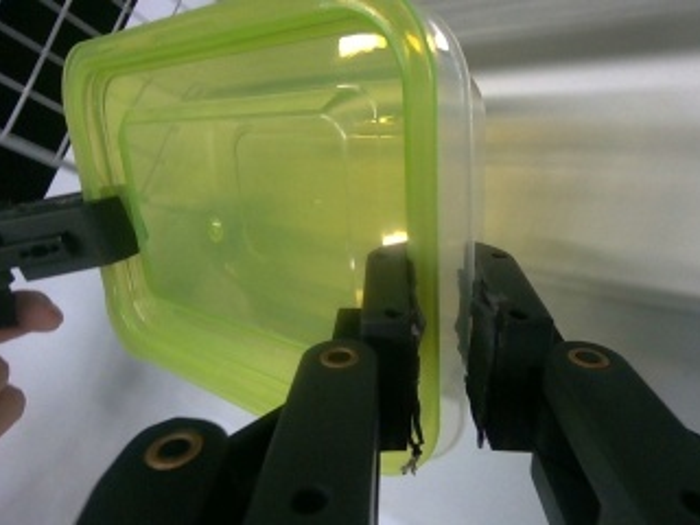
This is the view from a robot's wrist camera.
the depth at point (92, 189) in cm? 19.1
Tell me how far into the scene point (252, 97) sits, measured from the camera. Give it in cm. 15.3
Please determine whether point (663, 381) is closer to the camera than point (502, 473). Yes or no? yes
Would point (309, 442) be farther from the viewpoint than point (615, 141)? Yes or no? no
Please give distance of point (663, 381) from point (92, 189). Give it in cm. 20.9
